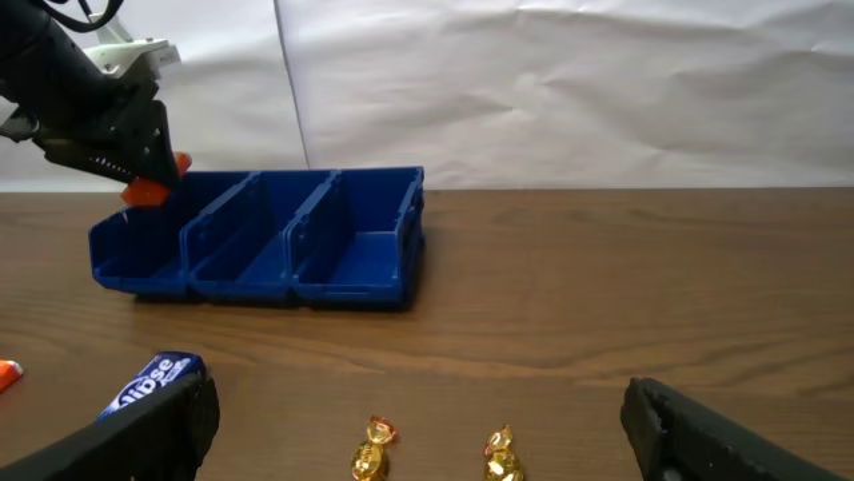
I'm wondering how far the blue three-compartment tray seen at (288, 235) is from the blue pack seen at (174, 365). 5.0 inches
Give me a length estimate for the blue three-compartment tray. 12.1 inches
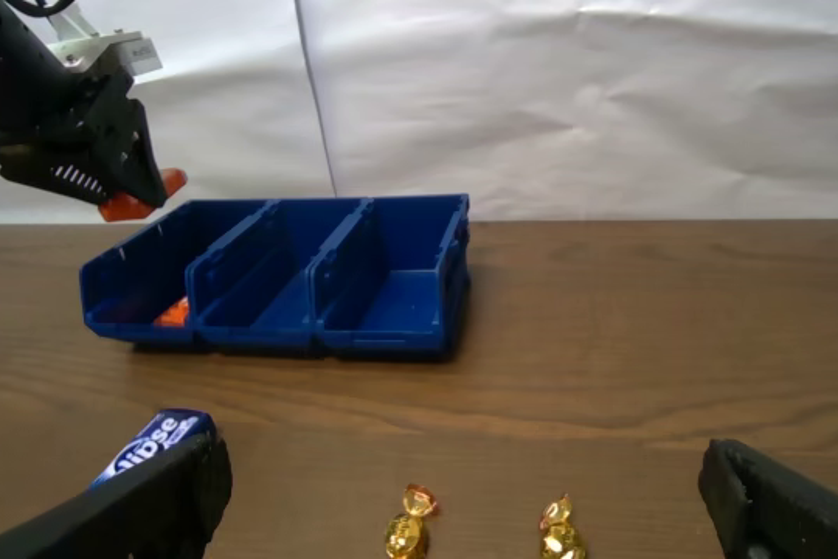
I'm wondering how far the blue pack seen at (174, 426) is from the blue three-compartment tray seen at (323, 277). 5.3 inches
